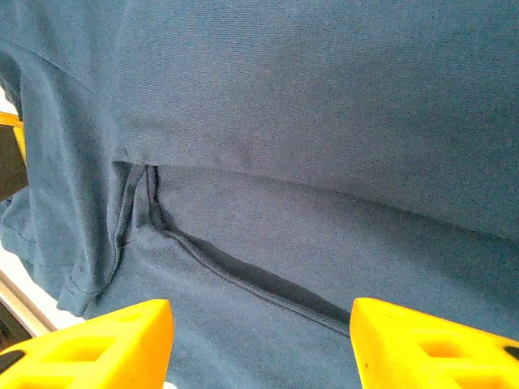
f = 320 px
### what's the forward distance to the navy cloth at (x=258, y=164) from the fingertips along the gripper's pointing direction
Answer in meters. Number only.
0.06

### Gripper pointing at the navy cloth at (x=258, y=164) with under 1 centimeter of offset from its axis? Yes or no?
No

